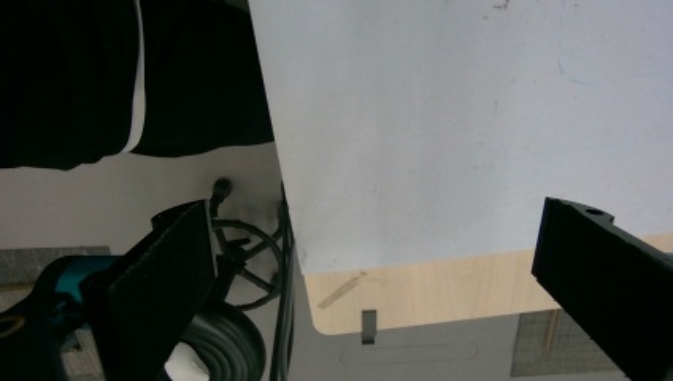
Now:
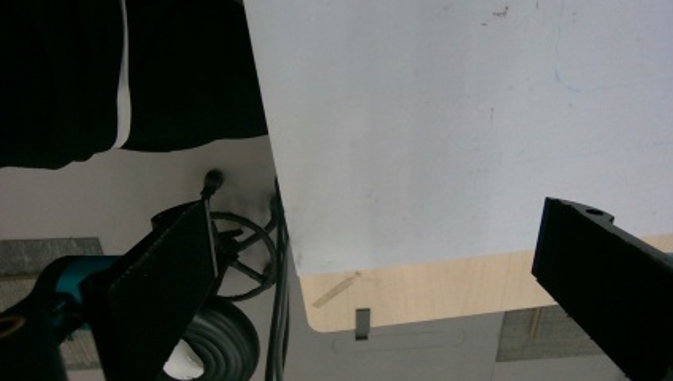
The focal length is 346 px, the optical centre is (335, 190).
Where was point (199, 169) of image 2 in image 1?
[208, 177]
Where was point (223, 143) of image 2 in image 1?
[231, 152]
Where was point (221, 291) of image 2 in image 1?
[229, 299]
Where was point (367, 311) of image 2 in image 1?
[373, 313]
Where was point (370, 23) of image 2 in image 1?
[372, 17]
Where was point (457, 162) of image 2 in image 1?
[462, 157]
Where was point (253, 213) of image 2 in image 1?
[260, 221]
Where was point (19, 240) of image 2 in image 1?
[33, 249]
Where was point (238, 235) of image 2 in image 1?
[246, 244]
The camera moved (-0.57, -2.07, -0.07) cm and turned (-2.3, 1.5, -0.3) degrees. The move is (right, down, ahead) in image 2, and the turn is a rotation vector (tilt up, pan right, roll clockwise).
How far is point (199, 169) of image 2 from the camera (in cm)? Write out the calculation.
In image 1: (208, 177)
Lens distortion: small
Corrected for the turn = (208, 177) rotated by (2.3, -1.5, 0.3) degrees = (197, 162)
Disparity in y = 162 - 169 = -7 px, too small to triangulate
Depth ≈ 116.3 cm
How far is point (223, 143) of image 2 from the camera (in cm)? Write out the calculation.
In image 1: (231, 152)
Lens distortion: small
Corrected for the turn = (231, 152) rotated by (2.3, -1.5, 0.3) degrees = (221, 137)
Disparity in y = 137 - 143 = -6 px, too small to triangulate
Depth ≈ 113.3 cm
